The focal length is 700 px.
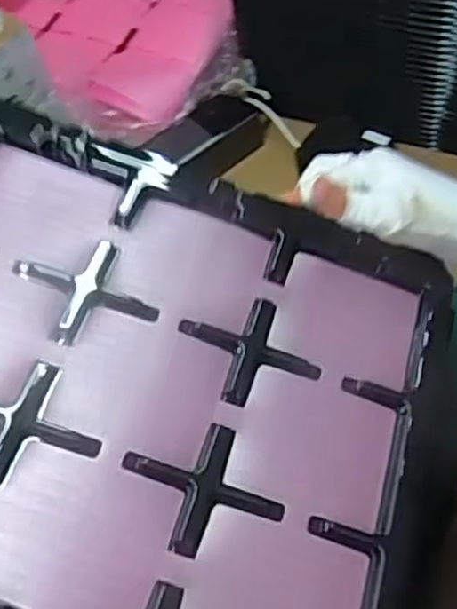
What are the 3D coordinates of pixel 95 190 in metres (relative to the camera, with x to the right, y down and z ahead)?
(-0.087, -0.077, 0.467)

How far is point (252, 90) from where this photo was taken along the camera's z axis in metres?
0.717

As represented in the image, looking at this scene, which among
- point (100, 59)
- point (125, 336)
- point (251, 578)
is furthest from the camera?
point (100, 59)

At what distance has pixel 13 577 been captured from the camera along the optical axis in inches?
14.75

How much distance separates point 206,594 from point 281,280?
0.600 feet

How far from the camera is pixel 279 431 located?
0.422m

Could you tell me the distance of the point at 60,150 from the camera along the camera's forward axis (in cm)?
47.3

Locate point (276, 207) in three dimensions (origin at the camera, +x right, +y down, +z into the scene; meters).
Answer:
(0.032, -0.067, 0.471)

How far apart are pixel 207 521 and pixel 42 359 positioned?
12.9 centimetres

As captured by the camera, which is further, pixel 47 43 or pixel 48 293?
pixel 47 43

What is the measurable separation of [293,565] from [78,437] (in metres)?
0.133

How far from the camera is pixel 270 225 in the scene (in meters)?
0.467

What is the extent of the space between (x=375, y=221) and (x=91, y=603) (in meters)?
0.252

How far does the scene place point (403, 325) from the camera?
1.513ft

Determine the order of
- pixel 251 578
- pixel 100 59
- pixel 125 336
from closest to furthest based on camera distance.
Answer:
pixel 251 578 → pixel 125 336 → pixel 100 59

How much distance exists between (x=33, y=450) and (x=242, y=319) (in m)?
0.137

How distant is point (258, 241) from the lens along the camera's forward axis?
1.523ft

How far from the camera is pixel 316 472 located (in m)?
0.415

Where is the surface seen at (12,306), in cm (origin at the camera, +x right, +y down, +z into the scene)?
(-12.5, -0.1, 42.8)

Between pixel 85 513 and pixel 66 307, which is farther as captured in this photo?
pixel 66 307

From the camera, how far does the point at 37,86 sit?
1.908 feet

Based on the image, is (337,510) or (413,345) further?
(413,345)

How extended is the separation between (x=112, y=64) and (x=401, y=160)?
40.8 cm
